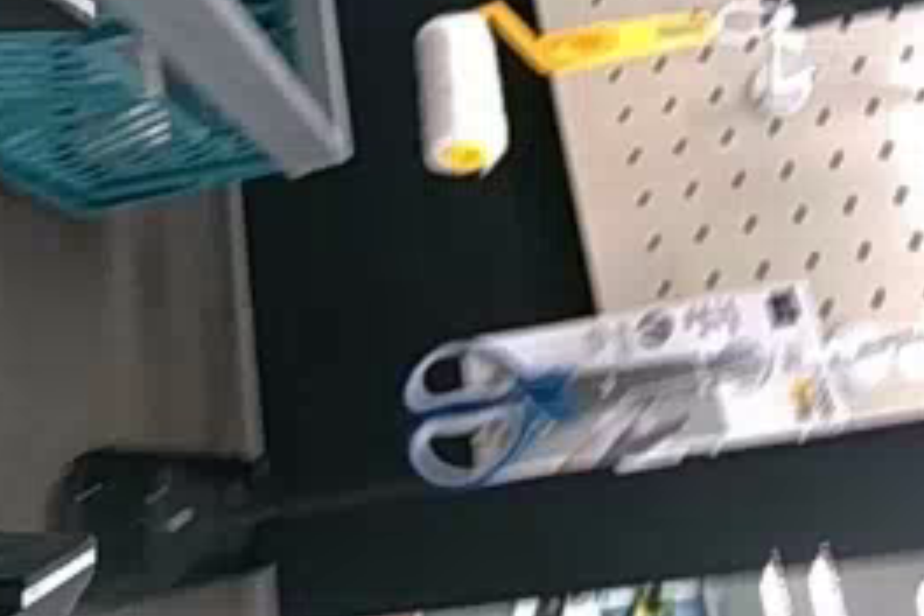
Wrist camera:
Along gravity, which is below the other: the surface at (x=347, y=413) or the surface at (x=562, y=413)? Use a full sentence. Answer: The one that's lower is the surface at (x=347, y=413).
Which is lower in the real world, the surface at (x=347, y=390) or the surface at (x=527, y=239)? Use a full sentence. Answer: Of the surface at (x=347, y=390) and the surface at (x=527, y=239), the surface at (x=347, y=390) is lower.
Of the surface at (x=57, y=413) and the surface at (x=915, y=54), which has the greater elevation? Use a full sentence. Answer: The one that's higher is the surface at (x=915, y=54).
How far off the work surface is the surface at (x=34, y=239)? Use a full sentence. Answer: Measured up from the work surface, the surface at (x=34, y=239) is at 0.0 centimeters.
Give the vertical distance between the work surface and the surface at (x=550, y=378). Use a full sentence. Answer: The surface at (x=550, y=378) is 23.7 centimeters above the work surface.
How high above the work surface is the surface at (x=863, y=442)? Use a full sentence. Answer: Relative to the work surface, the height of the surface at (x=863, y=442) is 41.7 centimeters.
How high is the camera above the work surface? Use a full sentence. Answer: The lens's height over the work surface is 26.0 centimeters.
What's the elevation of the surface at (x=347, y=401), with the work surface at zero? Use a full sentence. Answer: The surface at (x=347, y=401) is 7.6 centimeters above the work surface.
